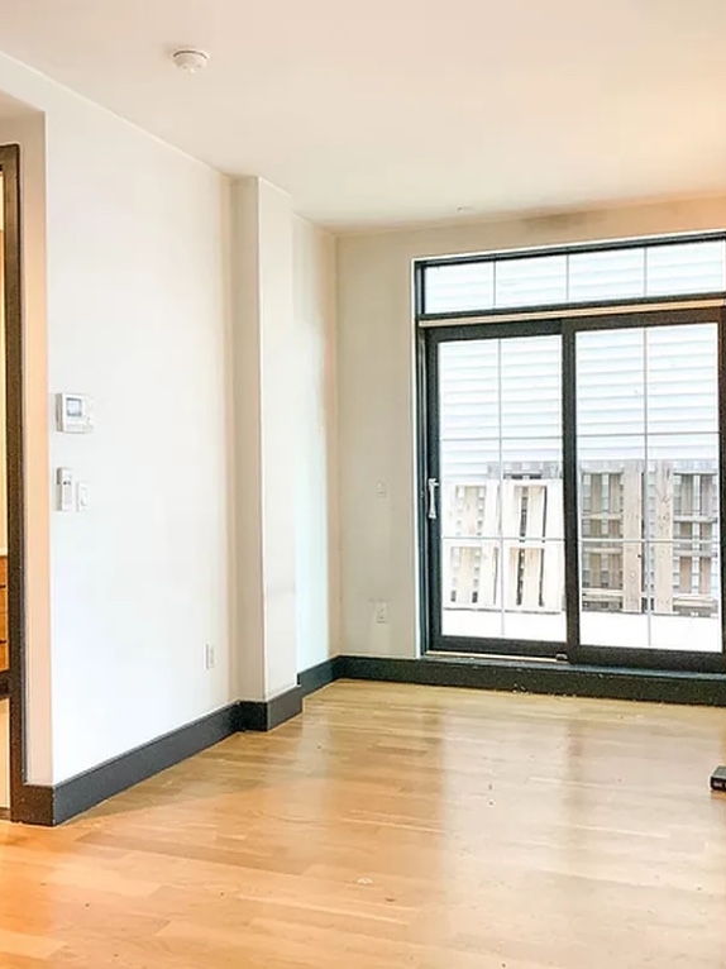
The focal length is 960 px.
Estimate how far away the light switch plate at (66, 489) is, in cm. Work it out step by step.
Endpoints: (65, 467), (65, 512)
Real size ≈ 16.8 cm
Size in the image = 512 - 467 = 45 px
Distance from the camera = focal length · real size / size in the image = 960 · 16.8 / 45 = 358.4 cm
